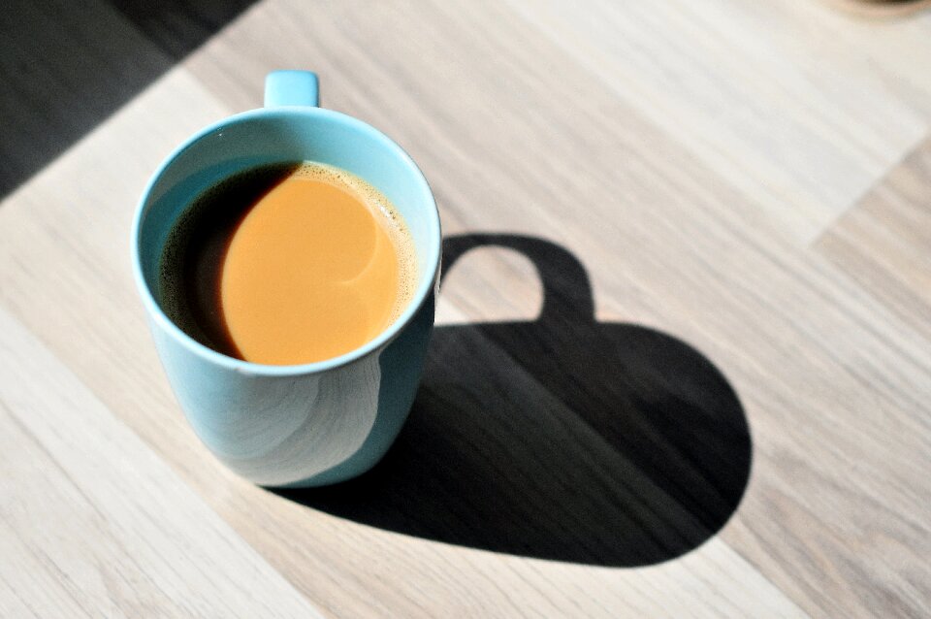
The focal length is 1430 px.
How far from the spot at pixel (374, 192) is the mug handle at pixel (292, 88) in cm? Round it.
4 cm
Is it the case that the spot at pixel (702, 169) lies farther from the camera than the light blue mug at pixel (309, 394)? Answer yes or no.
yes
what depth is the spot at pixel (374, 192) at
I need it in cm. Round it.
44 cm
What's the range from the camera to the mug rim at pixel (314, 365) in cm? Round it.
38 cm
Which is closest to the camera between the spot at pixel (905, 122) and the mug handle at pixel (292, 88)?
the mug handle at pixel (292, 88)
